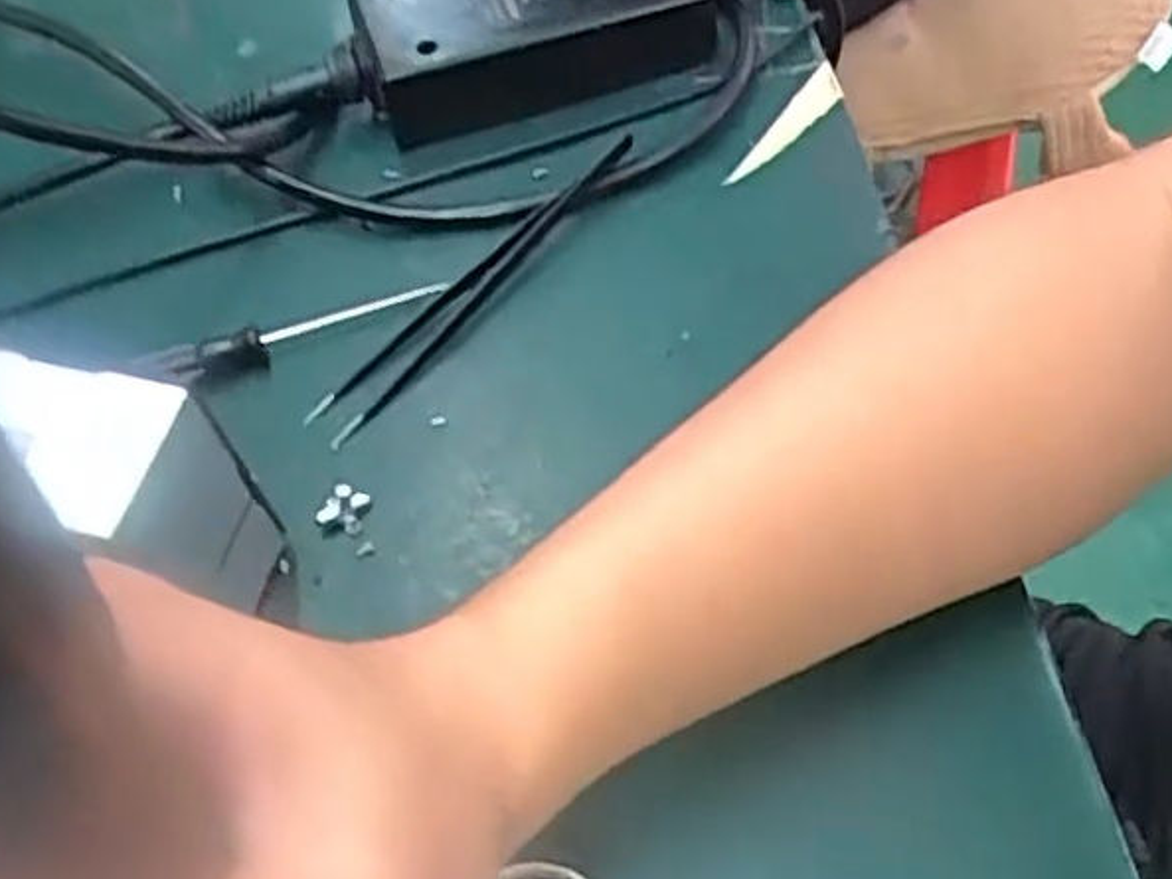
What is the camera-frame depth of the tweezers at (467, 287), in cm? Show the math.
Opposite edges: (305, 425), (629, 134)
Real size across the view: about 13.4 cm
Size in the image = sqrt((629 - 305)^2 + (425 - 134)^2) = 435 px
Focal length: about 1240 px
Depth = focal length * real size / size in the image = 1240 * 13.4 / 435 = 38.2 cm
